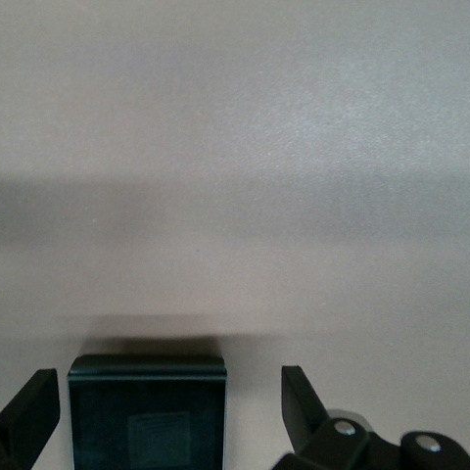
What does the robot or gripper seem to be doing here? Possibly reaching for an object
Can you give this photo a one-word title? Approach
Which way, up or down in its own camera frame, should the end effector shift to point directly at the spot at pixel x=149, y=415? down
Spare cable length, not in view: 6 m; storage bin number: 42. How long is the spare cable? The spare cable is 6 m long.
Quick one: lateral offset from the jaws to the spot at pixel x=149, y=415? left 0.4 inches
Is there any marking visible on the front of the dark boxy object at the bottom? Yes, there is a faint, slightly lighter square patch on it.
